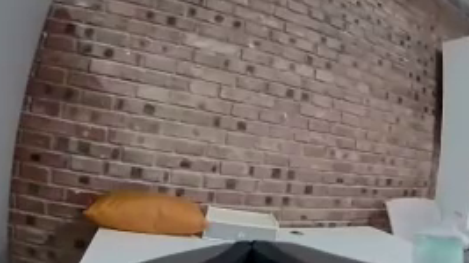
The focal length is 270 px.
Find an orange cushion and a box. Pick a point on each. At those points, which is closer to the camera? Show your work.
Orange cushion: pixel (123, 211), depth ~ 73.2 cm
Box: pixel (225, 223), depth ~ 83.6 cm
Comparison: 73.2 < 83.6
Closer: orange cushion
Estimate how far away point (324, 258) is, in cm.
9.2
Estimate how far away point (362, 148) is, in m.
1.334
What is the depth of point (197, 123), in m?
1.007
